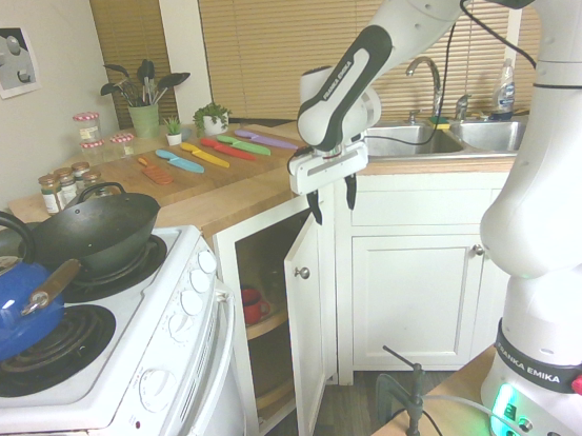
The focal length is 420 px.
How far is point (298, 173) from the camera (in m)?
0.90
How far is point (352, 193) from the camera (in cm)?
100.8
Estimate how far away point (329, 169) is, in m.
0.94
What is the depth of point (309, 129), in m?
0.76
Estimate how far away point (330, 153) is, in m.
0.90
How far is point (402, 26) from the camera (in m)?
0.62
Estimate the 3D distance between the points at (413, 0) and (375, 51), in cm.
8.5
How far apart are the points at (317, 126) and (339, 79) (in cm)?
9.7
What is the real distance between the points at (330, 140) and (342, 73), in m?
0.13
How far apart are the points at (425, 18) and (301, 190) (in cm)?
44.3
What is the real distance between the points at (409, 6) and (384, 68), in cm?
9.8
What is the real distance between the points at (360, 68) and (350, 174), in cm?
36.7
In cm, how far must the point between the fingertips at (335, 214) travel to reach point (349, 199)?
5.1
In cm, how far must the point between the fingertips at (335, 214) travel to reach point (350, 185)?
8.0
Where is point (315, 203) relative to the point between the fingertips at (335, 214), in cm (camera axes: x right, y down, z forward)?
-5.3, -2.8, -5.5
